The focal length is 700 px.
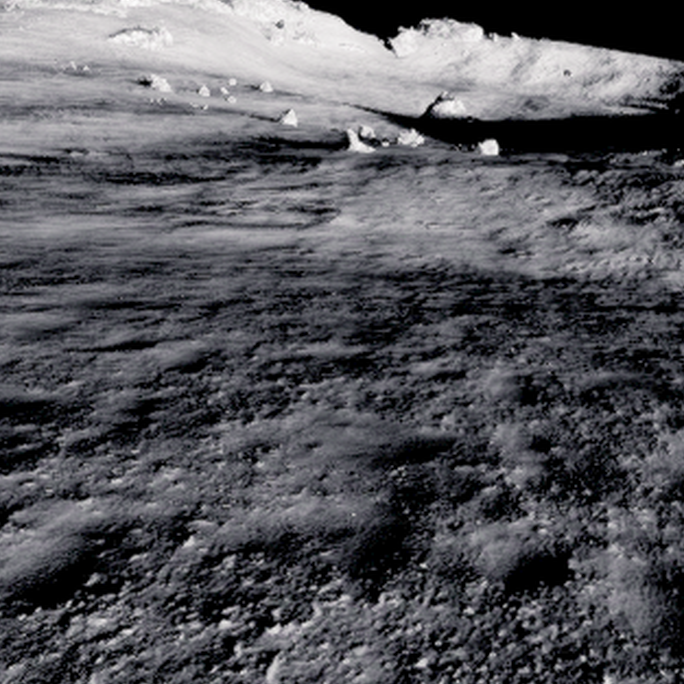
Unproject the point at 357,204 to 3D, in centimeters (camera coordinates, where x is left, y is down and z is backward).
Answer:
(-53, -487, -2372)

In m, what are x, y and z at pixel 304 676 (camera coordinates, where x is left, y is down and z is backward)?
(0.20, 1.80, -4.33)

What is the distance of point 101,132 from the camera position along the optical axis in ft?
118

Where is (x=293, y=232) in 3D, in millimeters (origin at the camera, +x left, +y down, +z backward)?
(1340, -3152, -19293)

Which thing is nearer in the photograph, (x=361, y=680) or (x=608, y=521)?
(x=361, y=680)

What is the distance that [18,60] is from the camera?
71.3 m

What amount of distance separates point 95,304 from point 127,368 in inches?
111

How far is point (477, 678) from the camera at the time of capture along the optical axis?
4453mm

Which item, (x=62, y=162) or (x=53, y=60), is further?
(x=53, y=60)

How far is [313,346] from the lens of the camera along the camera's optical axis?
10026 mm

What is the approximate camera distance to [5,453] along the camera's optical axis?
6.30 meters

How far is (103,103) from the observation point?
154ft

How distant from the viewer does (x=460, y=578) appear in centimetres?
534

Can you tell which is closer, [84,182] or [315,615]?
[315,615]

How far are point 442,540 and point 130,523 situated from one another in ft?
7.75

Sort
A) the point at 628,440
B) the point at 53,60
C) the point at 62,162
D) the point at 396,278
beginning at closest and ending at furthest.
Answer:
the point at 628,440 < the point at 396,278 < the point at 62,162 < the point at 53,60

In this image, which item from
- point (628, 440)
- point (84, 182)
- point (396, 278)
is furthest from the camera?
point (84, 182)

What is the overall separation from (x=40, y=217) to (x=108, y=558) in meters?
14.2

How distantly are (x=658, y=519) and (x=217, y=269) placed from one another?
977cm

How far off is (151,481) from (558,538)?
3329 millimetres

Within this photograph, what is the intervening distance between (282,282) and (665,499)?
8.38 meters

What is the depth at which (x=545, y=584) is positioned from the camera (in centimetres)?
536

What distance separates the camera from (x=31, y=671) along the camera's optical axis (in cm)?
414
